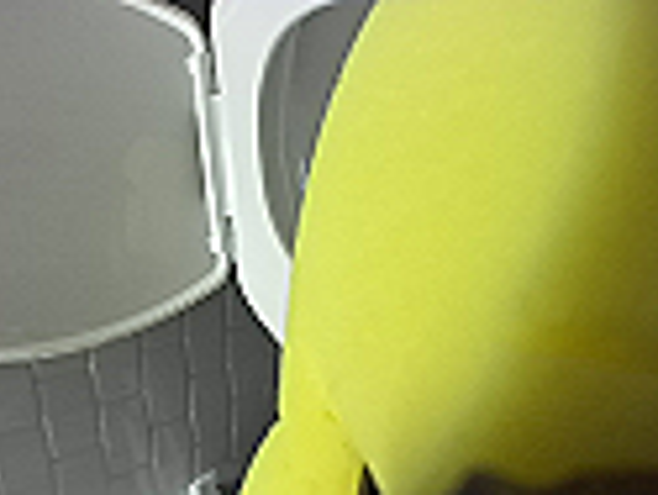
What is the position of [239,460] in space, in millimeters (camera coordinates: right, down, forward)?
(-195, 466, 1001)

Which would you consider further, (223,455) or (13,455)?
(223,455)

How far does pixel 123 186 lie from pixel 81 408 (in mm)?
490

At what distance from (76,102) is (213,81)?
0.512ft

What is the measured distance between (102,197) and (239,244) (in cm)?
16.5

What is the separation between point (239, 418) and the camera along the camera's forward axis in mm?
973

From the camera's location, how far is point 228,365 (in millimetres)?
930

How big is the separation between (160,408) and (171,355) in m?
0.108

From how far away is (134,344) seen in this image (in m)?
0.818

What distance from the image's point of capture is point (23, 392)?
0.741m

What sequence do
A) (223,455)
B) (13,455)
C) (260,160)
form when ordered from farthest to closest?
(223,455), (13,455), (260,160)

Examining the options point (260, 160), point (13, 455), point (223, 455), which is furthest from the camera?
point (223, 455)

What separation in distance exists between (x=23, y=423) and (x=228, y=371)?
34.9 cm

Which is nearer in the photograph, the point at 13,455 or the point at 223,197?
the point at 223,197

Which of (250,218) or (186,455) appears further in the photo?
(186,455)

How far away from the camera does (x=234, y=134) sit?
0.444 metres

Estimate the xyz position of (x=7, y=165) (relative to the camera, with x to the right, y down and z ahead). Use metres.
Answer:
(-0.332, -0.085, 0.478)

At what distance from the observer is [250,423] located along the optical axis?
0.989 m

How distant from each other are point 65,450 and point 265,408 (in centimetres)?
38.0

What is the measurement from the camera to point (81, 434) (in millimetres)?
807

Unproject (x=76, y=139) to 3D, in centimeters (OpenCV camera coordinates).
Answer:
(-27.2, -11.6, 49.8)

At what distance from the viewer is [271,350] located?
97.2 centimetres

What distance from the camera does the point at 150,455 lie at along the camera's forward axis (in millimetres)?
887
